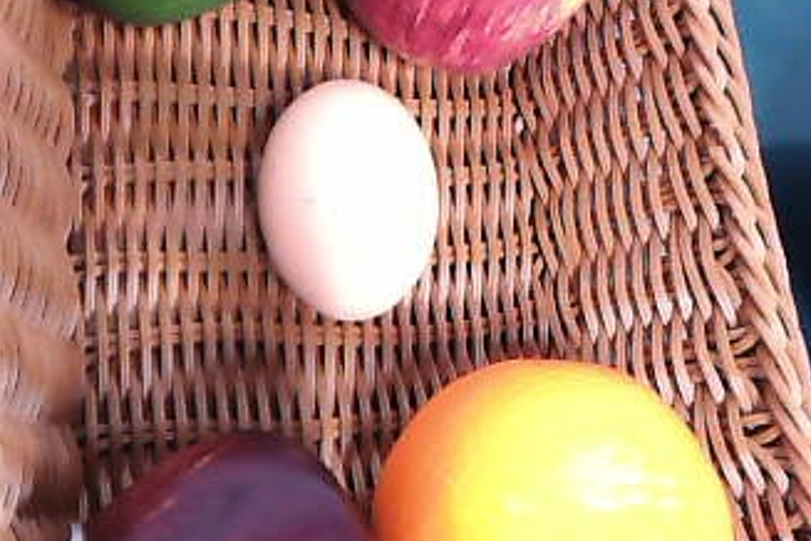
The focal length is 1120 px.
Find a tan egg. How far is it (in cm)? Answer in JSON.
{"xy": [345, 187], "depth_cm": 25.8}
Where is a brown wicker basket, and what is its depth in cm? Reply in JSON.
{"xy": [110, 323], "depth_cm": 27.4}
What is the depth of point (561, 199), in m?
0.313
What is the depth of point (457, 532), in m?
0.232
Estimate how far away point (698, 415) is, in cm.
27.6
